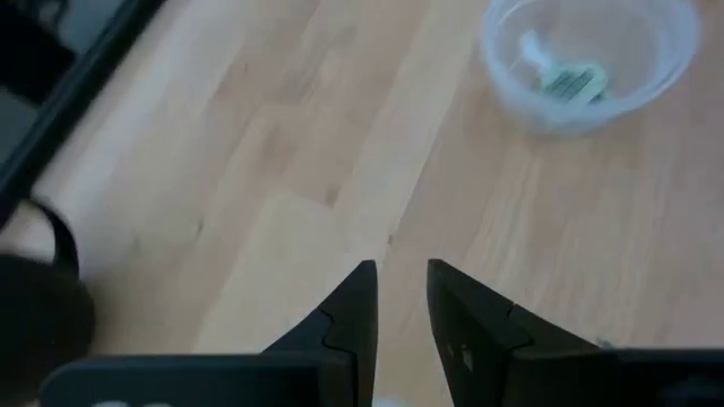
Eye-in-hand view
Next: pixel 597,204 or pixel 455,314, which is closer to the camera?
pixel 455,314
depth from camera for pixel 424,112
(Unit: cm)
26.2
Is pixel 285,77 in front of pixel 612,211, as seen from the camera? Yes or no?
No.
